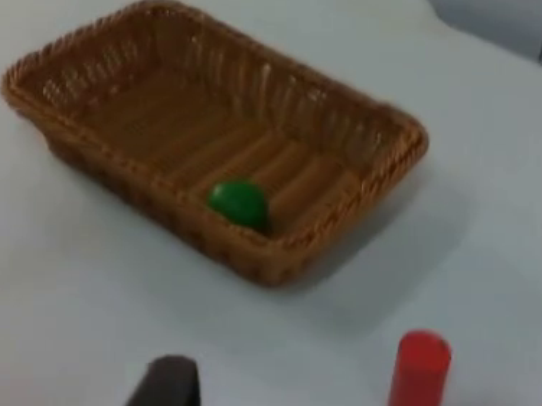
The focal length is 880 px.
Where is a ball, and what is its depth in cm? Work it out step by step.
Position in the image: (237, 203)
Edges: (210, 191), (268, 212)
Size in the image = sqrt((268 - 210)^2 + (212 - 191)^2) = 62 px
Real size: about 4.1 cm
Distance from the camera = focal length * real size / size in the image = 880 * 4.1 / 62 = 58.2 cm
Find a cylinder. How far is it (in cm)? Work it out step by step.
Position in the image: (418, 379)
Edges: (392, 375), (444, 385)
Size in the image = sqrt((444 - 392)^2 + (385 - 375)^2) = 53 px
Real size: about 2.9 cm
Distance from the camera = focal length * real size / size in the image = 880 * 2.9 / 53 = 48.2 cm
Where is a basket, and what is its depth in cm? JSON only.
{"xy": [126, 177], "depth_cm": 59.0}
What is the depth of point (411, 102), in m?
0.76
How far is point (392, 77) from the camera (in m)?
0.79
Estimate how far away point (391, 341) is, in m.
0.56
